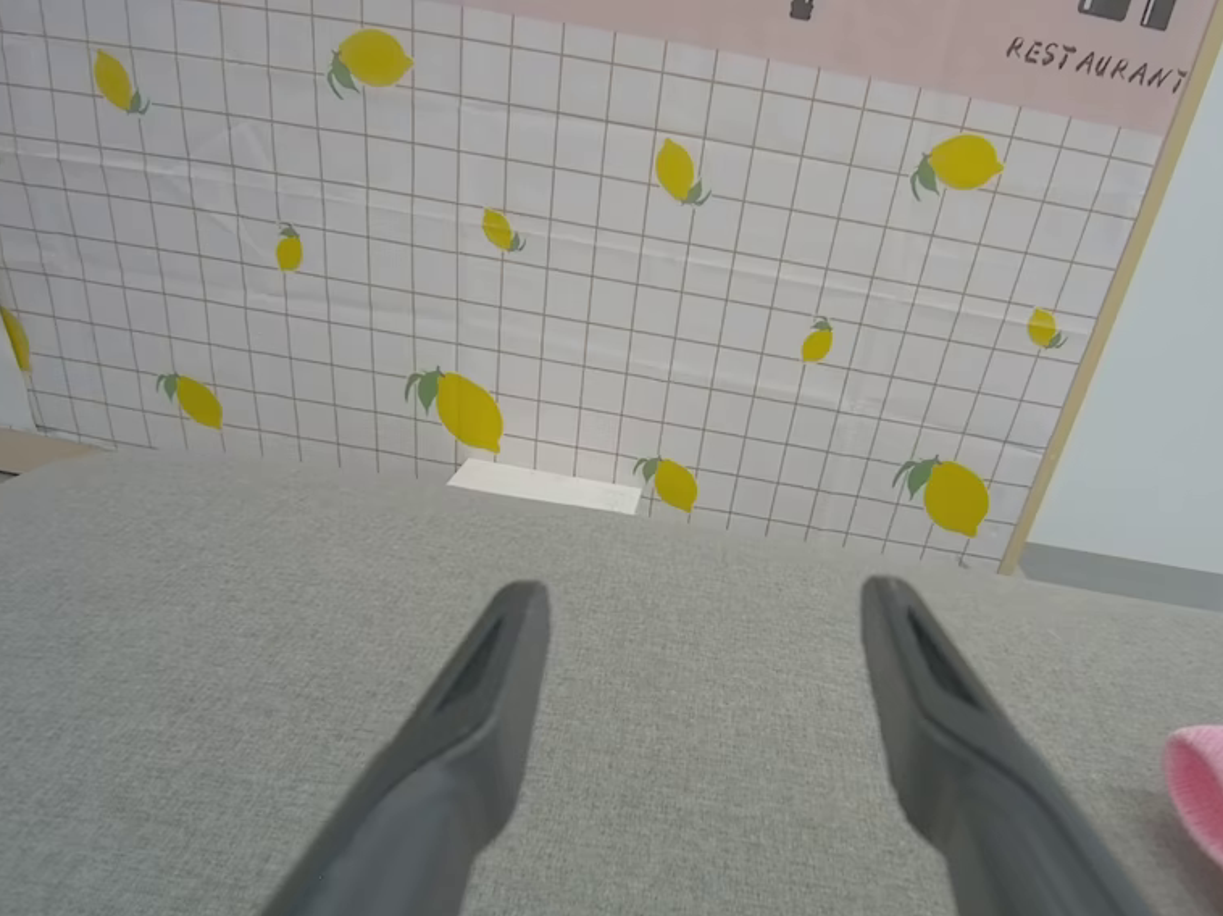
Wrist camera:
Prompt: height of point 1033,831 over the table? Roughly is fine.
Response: Approx. 15 cm

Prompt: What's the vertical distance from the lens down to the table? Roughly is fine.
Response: Approx. 20 cm

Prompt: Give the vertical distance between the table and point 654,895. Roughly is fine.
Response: Approx. 0 cm

